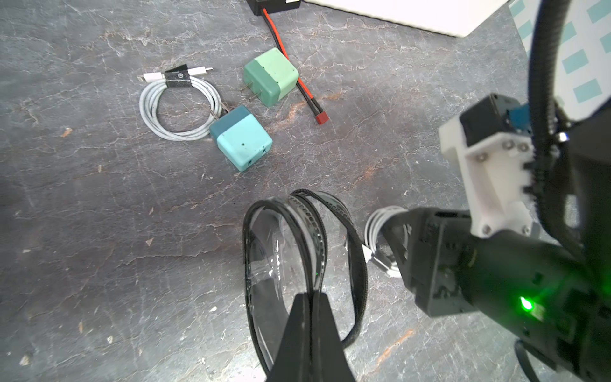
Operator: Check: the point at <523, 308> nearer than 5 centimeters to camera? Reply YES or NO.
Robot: NO.
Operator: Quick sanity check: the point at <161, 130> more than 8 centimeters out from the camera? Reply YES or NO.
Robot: YES.
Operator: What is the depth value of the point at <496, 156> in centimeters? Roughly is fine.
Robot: ~15 centimeters.
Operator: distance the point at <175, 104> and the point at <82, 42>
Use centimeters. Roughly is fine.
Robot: ~10 centimeters.
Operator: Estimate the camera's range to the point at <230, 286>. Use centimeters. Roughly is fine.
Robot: ~19 centimeters.
